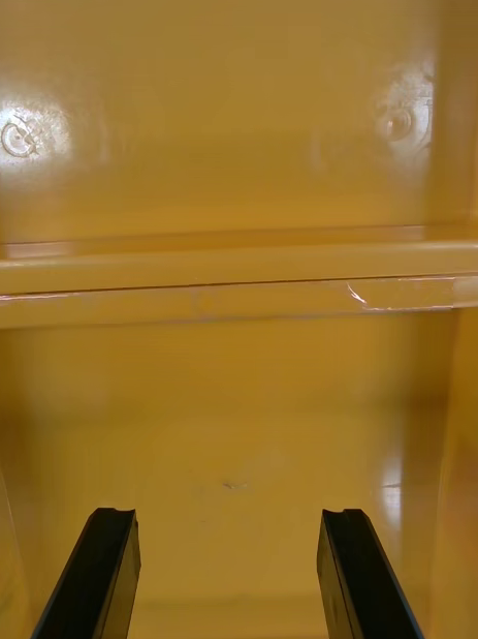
Next, the distance between pixel x=96, y=178 and the yellow bin at x=240, y=148. A rough figure will do. about 8 centimetres
depth check: the yellow bin at x=240, y=148 vs pixel x=12, y=282, which is farther the yellow bin at x=240, y=148
What's the 3D distance pixel x=280, y=619 to pixel x=146, y=399? A rough figure will do. about 20 centimetres
